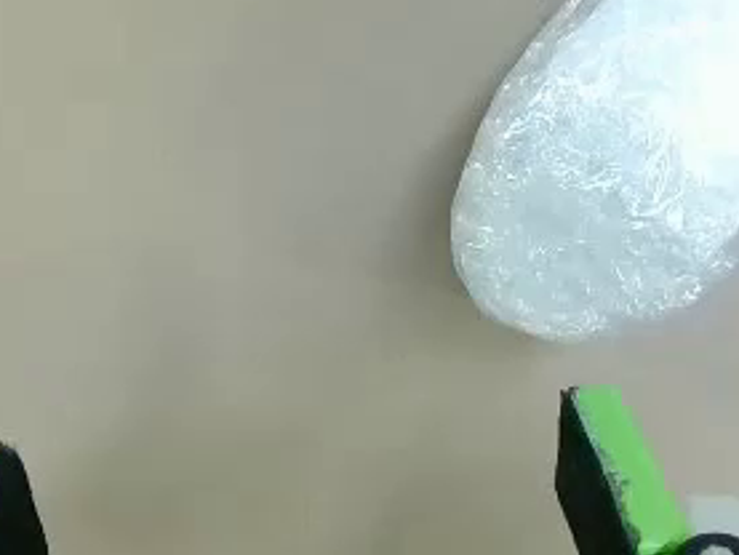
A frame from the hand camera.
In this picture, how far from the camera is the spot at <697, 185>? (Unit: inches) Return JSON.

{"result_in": 6.3}

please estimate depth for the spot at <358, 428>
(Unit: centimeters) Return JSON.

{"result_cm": 24.6}

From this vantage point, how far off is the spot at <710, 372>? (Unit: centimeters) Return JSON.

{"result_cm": 24.1}

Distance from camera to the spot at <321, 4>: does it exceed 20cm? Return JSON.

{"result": true}

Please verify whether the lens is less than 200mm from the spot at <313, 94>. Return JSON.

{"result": false}

